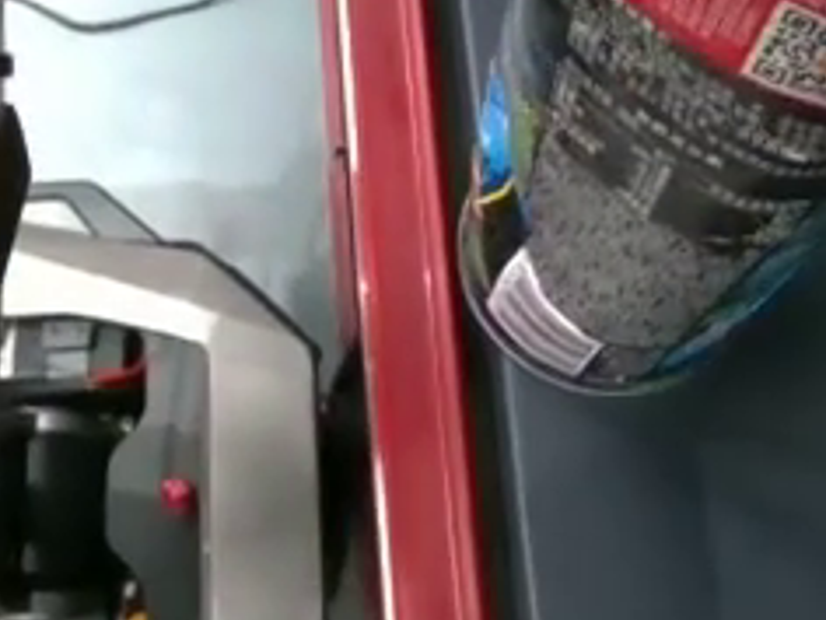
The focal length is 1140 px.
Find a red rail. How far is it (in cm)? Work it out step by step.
Location: (379, 190)
Edges: (352, 175), (443, 166)
Size in the image = sqrt((443 - 352)^2 + (175 - 166)^2) = 91 px
True size: about 2.5 cm
Depth = focal length * true size / size in the image = 1140 * 2.5 / 91 = 31.3 cm
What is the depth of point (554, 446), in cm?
25.8
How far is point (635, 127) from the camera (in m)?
0.13
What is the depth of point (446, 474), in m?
0.26
